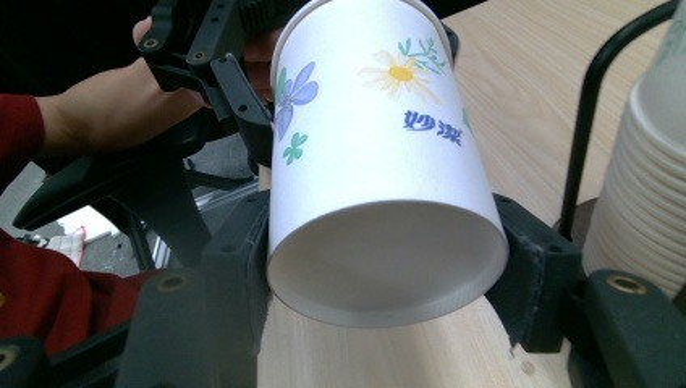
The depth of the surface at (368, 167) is 0.06 metres.
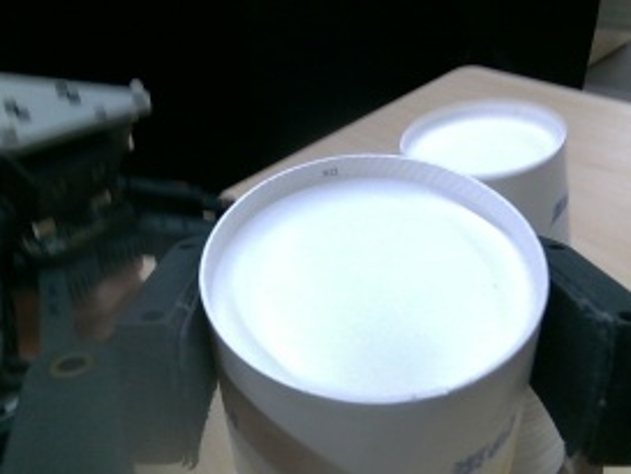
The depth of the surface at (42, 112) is 0.19 metres.
